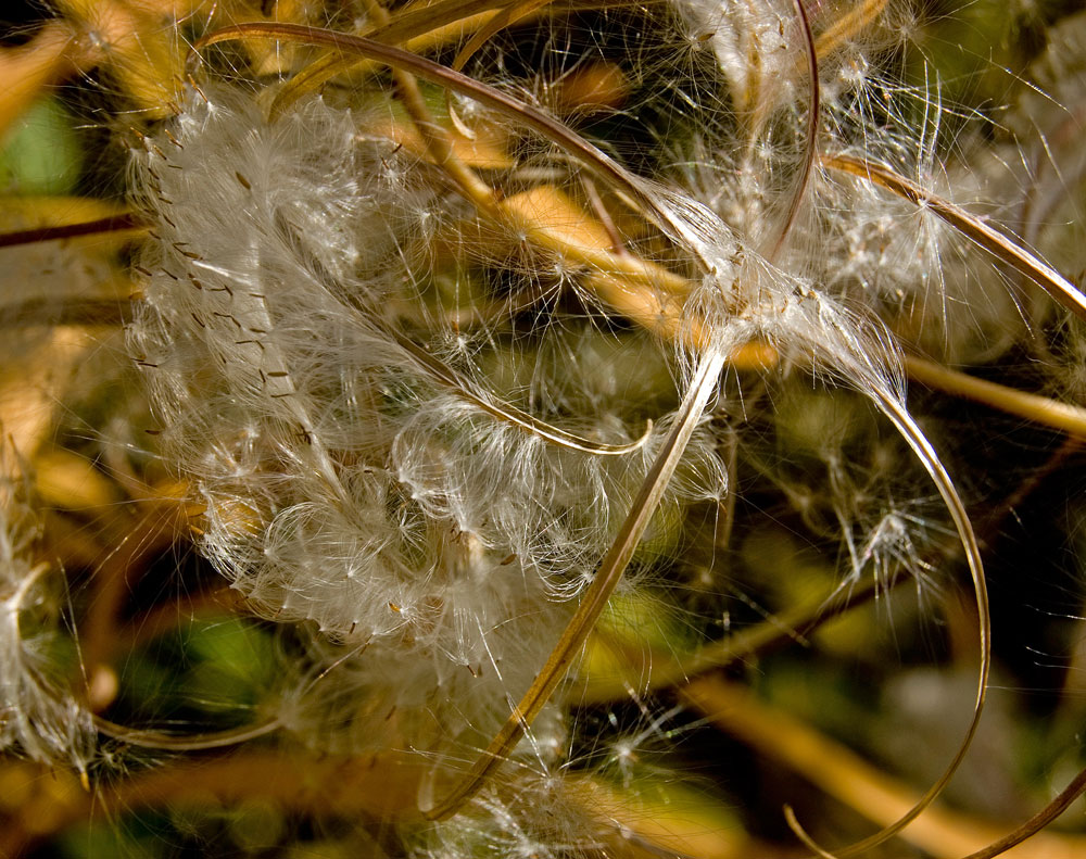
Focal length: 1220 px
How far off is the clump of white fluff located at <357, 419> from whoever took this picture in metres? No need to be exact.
0.09 meters

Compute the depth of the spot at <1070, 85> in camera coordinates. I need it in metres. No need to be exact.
0.10 meters

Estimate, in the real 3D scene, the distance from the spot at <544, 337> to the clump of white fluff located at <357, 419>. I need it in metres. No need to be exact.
0.02 meters

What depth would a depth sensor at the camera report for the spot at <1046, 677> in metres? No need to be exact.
0.10 meters

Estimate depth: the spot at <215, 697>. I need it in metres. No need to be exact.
0.10 meters

